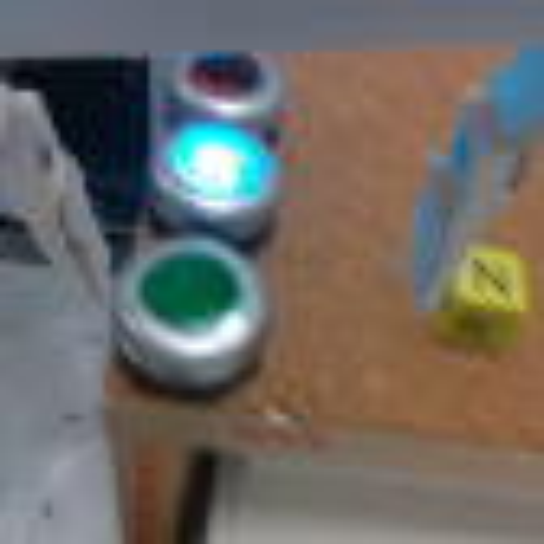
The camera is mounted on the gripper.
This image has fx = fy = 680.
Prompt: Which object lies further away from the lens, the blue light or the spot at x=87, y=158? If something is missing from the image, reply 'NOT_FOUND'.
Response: the spot at x=87, y=158

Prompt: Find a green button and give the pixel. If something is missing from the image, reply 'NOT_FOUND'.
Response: x=191, y=307

